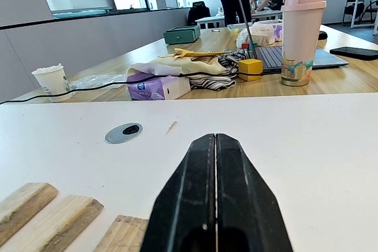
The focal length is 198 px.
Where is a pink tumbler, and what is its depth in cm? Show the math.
Position in the image: (301, 38)
Edge pixels: (283, 34), (317, 41)
Size in the image = √((317 − 283)² + (41 − 34)²) = 35 px
Physical size ≈ 6.9 cm
Depth = focal length × physical size ÷ size in the image = 198 × 6.9 ÷ 35 = 39.0 cm
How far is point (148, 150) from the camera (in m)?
0.29
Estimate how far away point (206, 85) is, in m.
0.50
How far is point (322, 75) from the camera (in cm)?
49.9
